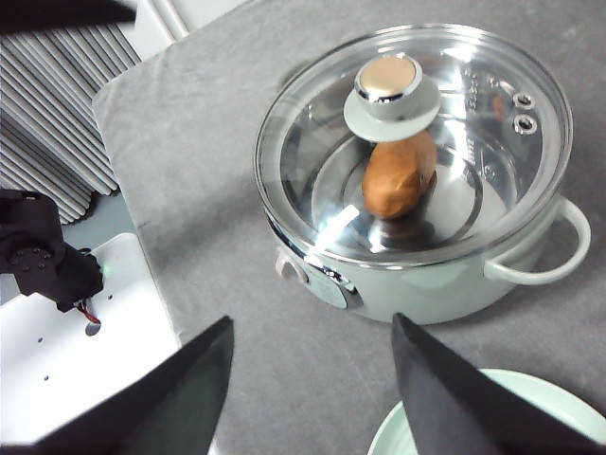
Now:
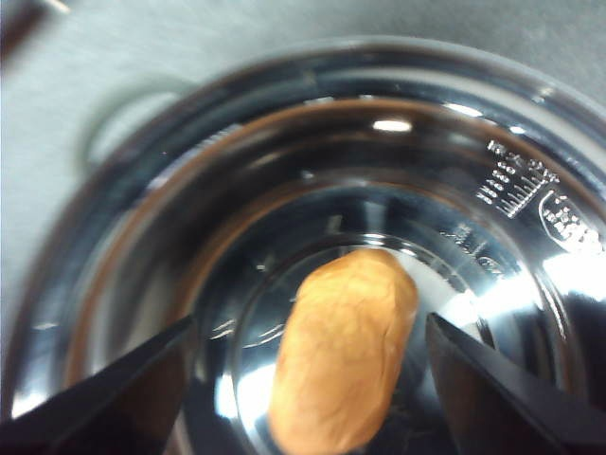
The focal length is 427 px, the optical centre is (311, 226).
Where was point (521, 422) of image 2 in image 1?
on the gripper
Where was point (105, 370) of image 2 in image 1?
on the gripper
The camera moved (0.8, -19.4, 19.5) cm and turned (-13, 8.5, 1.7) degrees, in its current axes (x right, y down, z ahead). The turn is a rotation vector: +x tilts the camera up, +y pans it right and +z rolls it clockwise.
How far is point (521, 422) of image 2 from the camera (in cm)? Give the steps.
Same point in image 1: it moves with the camera, so can't triangulate
Depth by eye ≈ 7.9 cm
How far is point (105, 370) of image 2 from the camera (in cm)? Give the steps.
Same point in image 1: it moves with the camera, so can't triangulate
Depth by eye ≈ 9.2 cm
